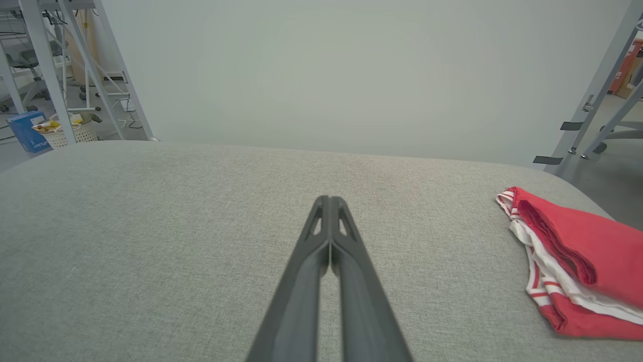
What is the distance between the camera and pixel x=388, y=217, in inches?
I'd say 12.0in.
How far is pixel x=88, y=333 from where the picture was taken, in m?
Maybe 0.200m.
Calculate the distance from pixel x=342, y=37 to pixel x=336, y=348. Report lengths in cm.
My estimate is 57.7cm.
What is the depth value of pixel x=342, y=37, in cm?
54.8cm, roughly.
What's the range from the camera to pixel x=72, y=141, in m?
1.096m or so.
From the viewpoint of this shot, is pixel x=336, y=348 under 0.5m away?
Yes
